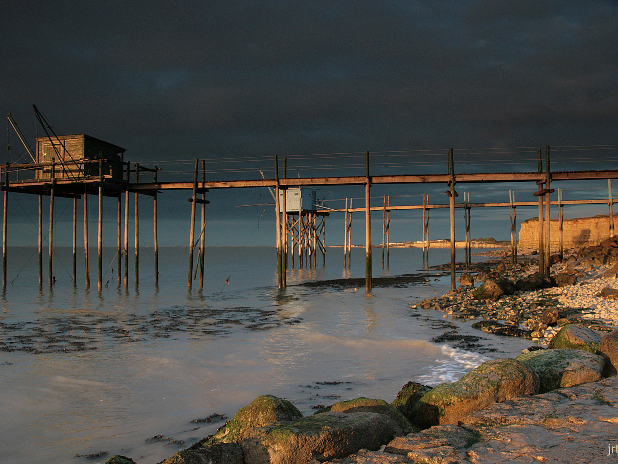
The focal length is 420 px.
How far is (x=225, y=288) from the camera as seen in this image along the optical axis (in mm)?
27517

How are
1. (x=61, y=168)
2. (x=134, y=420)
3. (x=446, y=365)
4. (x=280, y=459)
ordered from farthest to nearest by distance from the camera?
(x=61, y=168) → (x=446, y=365) → (x=134, y=420) → (x=280, y=459)

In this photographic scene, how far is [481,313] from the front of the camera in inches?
559

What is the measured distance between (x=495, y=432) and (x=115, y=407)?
5.68m

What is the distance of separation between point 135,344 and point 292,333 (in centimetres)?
440

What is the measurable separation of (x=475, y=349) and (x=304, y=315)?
7.24 m

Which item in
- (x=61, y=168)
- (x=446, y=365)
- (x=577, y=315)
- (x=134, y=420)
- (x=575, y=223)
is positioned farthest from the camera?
(x=575, y=223)

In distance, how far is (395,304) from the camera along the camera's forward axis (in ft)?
58.6

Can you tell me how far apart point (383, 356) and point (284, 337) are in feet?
10.8

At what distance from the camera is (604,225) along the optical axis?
57.0 meters

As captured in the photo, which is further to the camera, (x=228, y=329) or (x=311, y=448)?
(x=228, y=329)

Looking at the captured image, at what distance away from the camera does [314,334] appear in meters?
12.3

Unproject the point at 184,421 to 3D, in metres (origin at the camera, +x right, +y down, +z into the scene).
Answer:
(-1.85, 2.82, 6.17)

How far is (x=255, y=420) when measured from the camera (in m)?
4.60

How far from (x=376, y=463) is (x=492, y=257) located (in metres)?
75.7

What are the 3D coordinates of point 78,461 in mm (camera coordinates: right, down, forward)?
(-2835, 2818, 5052)

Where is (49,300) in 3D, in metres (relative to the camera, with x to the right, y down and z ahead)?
(-13.27, 3.48, 20.91)

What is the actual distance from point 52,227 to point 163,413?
1904 cm

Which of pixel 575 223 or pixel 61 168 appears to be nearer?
pixel 61 168

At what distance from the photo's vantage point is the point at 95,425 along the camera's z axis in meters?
6.08

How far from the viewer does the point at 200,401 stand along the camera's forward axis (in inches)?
276

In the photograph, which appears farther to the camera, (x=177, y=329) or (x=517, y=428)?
(x=177, y=329)

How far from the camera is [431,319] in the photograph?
14.0 metres
